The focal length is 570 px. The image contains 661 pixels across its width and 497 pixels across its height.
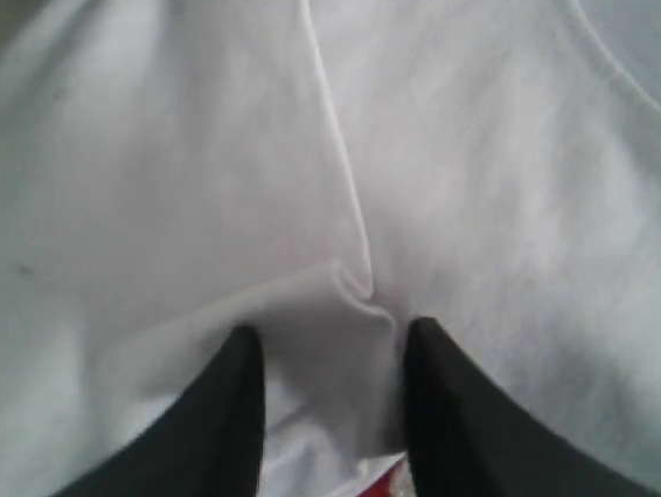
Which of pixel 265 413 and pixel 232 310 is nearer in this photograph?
pixel 265 413

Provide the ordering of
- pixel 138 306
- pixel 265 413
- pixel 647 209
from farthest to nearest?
1. pixel 138 306
2. pixel 647 209
3. pixel 265 413

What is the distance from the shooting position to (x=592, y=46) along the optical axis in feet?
0.396

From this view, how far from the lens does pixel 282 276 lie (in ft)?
0.437

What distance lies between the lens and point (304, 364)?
0.324 ft

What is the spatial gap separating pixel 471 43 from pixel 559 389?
0.077 meters

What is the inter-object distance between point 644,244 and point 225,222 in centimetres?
9.1

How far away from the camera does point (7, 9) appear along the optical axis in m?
0.160

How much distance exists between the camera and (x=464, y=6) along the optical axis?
130mm

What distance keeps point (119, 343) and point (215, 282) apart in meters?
0.027

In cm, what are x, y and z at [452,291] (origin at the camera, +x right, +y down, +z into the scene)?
(2.6, 0.9, 12.5)

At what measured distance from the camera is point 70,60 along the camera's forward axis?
6.00 inches

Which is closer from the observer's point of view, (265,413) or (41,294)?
(265,413)

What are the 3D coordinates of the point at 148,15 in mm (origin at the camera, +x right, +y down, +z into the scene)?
(-49, -62, 151)

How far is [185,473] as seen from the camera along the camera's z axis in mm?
70

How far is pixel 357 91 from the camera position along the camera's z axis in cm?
13.5

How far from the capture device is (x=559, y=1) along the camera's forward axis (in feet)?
0.405

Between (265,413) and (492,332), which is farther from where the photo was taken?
(492,332)

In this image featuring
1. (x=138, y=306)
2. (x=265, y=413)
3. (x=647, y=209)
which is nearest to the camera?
(x=265, y=413)

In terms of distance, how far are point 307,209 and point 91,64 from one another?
0.237 ft

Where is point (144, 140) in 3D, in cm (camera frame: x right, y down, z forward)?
(-4.8, -2.8, 14.7)

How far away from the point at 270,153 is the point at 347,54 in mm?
30
